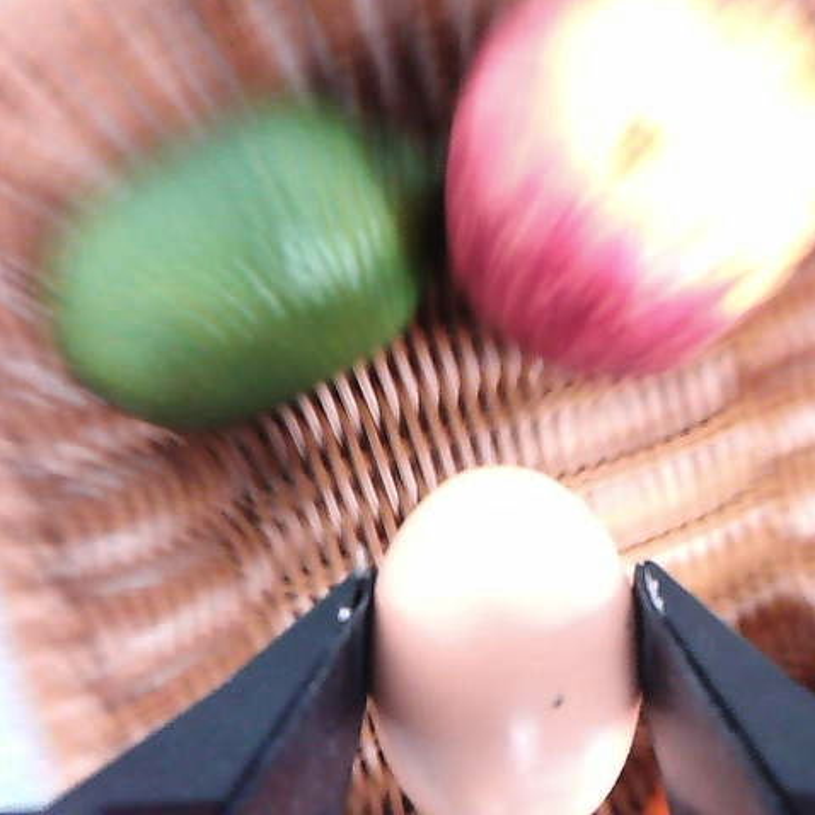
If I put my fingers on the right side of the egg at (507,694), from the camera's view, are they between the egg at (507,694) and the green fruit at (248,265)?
No.
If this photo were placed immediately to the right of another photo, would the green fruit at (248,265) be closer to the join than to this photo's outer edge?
Yes.
